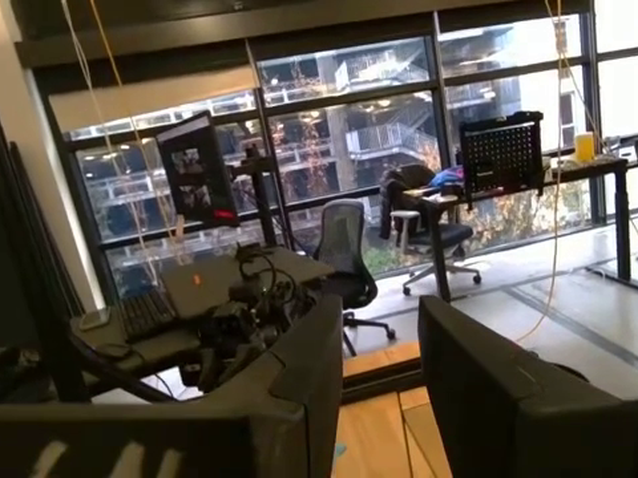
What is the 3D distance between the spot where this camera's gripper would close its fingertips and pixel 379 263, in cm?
394.0

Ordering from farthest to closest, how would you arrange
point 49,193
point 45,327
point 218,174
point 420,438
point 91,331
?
point 49,193 → point 91,331 → point 218,174 → point 45,327 → point 420,438

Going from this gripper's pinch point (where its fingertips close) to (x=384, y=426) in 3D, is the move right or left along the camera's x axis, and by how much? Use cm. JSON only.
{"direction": "right", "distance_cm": 10.3}

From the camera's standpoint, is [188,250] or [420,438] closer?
[420,438]

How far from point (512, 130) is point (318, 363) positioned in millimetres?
2610

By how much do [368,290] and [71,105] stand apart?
272.1 centimetres

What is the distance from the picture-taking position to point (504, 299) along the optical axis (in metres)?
3.151

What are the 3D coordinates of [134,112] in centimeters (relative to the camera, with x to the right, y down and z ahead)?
(-146.8, -101.5, 353.2)

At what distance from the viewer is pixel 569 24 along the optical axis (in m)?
3.905

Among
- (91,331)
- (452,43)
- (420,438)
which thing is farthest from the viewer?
(452,43)

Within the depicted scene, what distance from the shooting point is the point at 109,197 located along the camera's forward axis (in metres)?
3.644

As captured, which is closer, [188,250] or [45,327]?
[45,327]

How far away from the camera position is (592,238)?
158.73 inches

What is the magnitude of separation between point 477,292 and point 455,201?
3.883 ft

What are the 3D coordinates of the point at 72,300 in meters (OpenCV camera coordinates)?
(-1.919, 0.483, 3.460)

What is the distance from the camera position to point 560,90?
13.078 feet

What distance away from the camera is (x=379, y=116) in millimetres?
3857

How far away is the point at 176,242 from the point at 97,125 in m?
1.105

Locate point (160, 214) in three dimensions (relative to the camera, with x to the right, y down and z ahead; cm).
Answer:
(-133.2, -20.6, 371.4)

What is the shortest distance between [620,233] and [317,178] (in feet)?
7.972

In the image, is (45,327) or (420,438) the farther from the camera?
(45,327)

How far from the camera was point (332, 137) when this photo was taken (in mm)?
3843

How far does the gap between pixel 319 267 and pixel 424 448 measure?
0.906 m

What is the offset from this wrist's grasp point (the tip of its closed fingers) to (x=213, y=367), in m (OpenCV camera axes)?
(-0.177, 0.176, 0.556)

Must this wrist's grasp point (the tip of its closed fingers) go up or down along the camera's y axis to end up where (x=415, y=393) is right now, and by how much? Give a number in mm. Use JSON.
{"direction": "down", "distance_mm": 289}

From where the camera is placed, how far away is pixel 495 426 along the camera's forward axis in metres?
0.064

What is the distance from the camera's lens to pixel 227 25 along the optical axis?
3427mm
